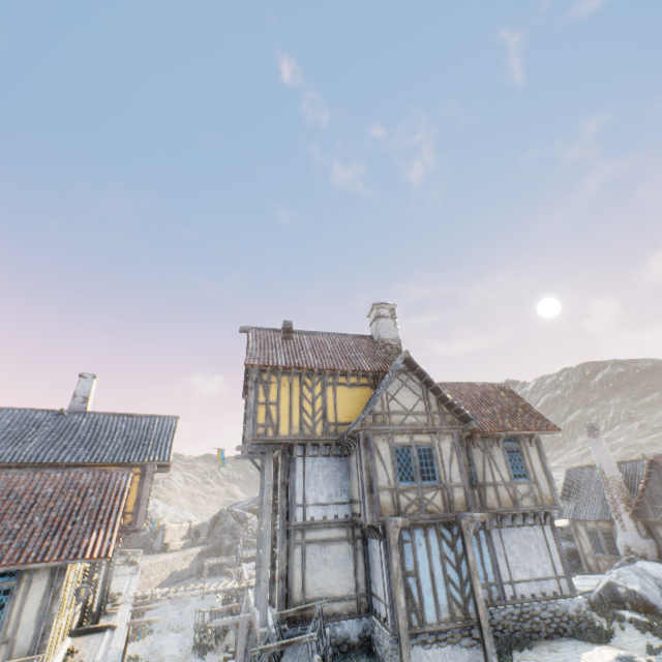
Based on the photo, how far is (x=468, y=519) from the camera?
430 inches

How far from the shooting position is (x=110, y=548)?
11562mm

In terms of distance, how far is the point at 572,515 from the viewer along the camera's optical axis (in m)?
21.0

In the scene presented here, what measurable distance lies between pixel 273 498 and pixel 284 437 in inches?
163

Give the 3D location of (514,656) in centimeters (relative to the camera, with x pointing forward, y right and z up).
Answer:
(1062, 589, -1044)

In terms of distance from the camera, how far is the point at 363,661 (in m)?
10.2

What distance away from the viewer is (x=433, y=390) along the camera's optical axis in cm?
1354

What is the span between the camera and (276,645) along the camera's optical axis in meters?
8.75

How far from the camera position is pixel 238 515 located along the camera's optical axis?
51312 millimetres

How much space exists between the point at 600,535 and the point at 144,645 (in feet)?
98.4

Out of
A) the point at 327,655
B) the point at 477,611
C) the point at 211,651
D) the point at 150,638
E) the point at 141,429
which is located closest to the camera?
the point at 327,655

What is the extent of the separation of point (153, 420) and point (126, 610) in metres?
9.61

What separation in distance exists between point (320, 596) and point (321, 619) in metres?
1.82

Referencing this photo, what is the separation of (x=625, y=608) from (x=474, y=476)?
826cm

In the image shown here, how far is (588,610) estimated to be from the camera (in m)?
12.4

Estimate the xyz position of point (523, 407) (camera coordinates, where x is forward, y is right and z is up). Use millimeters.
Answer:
(16359, 9534, -3758)

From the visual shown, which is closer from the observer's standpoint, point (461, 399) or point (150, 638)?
point (461, 399)

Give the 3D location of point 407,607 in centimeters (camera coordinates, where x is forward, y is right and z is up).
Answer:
(1033, 237, -863)

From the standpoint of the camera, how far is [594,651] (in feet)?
35.1

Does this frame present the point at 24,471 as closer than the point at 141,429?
Yes

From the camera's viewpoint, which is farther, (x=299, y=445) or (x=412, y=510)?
(x=299, y=445)

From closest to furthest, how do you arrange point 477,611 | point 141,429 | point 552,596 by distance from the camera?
point 477,611, point 552,596, point 141,429

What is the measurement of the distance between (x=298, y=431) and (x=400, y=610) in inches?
258
